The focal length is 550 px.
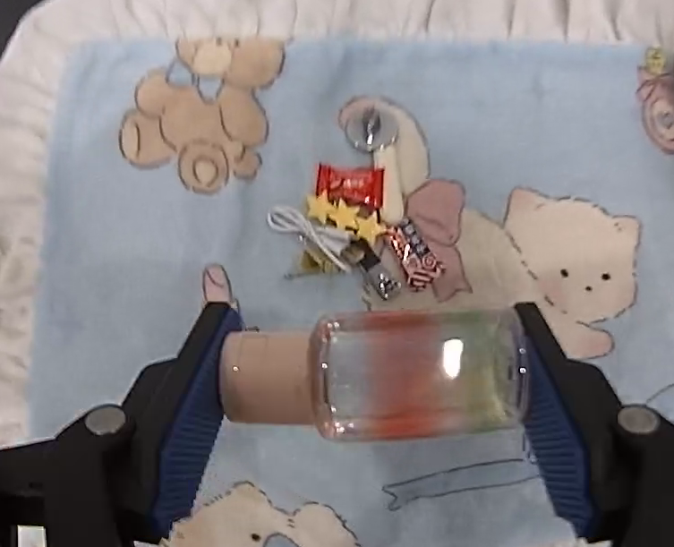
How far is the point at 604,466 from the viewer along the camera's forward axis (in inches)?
2.77

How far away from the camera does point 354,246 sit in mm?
372

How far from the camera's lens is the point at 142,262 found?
14.55 inches

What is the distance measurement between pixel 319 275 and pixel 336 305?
0.024 meters

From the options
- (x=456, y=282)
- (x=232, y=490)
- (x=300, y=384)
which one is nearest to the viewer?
(x=300, y=384)

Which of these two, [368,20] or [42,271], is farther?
[368,20]

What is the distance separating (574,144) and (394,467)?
0.285 metres

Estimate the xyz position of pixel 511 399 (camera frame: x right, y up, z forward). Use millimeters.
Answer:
(33, -26, 102)

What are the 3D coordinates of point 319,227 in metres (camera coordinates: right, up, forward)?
(-0.012, 0.031, 0.375)

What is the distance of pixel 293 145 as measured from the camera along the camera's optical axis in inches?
15.35

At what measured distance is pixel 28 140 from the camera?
37.1 centimetres

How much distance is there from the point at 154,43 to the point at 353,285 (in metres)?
0.241

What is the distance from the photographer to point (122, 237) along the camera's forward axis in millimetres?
370

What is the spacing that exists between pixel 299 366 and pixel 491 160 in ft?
1.095

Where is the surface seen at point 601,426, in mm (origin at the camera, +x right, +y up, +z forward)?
(40, -26, 77)

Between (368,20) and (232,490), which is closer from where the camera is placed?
(232,490)

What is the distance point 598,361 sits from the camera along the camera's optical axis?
381 mm

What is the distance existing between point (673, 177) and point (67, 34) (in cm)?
53.7

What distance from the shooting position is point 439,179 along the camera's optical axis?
0.395 meters

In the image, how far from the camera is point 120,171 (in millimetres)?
376

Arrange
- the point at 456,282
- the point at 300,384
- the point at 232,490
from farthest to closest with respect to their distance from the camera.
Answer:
the point at 456,282, the point at 232,490, the point at 300,384

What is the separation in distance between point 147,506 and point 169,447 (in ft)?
0.039

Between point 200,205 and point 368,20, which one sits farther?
point 368,20
